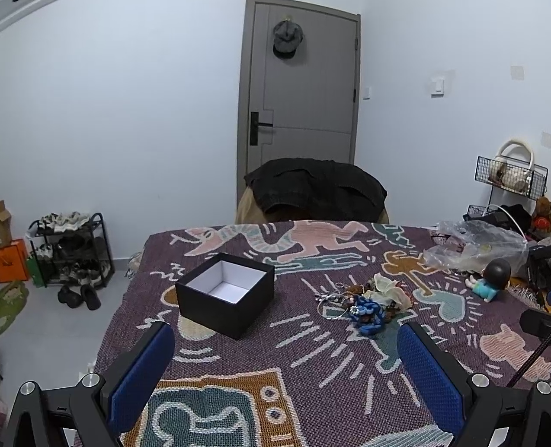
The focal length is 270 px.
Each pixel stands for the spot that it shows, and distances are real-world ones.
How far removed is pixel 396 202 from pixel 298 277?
4.121 ft

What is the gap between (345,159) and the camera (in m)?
2.00

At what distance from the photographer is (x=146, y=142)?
1618 mm

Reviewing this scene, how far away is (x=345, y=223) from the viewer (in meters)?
0.69

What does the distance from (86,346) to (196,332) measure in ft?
4.25

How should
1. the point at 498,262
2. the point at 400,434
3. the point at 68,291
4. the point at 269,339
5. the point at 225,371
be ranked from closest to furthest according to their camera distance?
1. the point at 400,434
2. the point at 225,371
3. the point at 269,339
4. the point at 498,262
5. the point at 68,291

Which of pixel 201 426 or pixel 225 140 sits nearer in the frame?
pixel 201 426

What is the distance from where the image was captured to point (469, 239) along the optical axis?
0.54m

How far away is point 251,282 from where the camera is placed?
437 mm

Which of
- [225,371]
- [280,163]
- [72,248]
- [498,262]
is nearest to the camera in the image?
[225,371]

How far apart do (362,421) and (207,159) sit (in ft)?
5.84

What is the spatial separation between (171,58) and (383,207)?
1633 mm

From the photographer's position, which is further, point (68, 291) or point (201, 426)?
point (68, 291)

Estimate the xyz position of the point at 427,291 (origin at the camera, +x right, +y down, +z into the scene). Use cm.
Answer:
(29.7, 12.8, 44.6)

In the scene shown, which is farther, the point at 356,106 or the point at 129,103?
the point at 356,106

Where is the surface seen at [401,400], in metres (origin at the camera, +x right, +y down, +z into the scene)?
(0.142, 0.198, 0.227)

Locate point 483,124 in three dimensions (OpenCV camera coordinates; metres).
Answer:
(0.879, -0.450, 0.827)

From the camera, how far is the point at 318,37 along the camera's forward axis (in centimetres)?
160.7

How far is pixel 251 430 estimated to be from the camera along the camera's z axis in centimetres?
20.1

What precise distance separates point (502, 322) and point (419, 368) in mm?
448

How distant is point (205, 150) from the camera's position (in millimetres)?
1743

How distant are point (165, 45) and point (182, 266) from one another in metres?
1.69

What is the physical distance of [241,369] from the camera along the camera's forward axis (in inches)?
11.12
